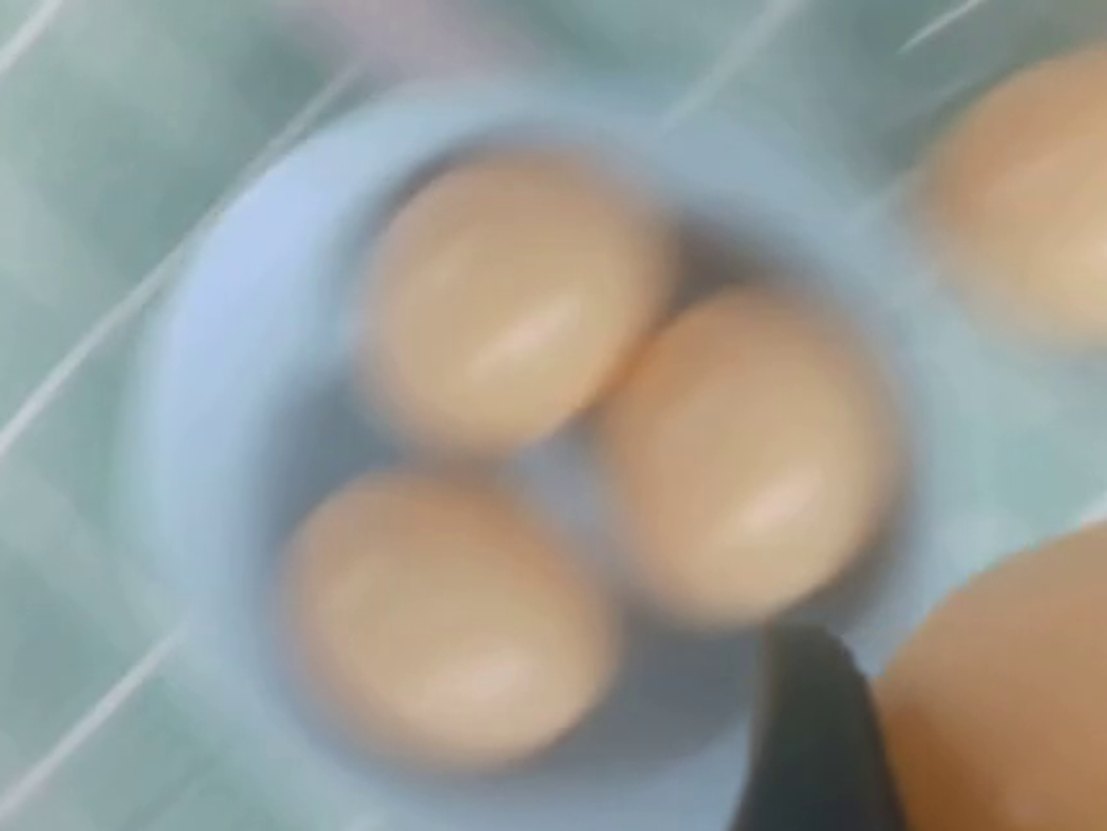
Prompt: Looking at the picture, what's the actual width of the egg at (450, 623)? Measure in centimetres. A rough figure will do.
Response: It's about 5 centimeters across.

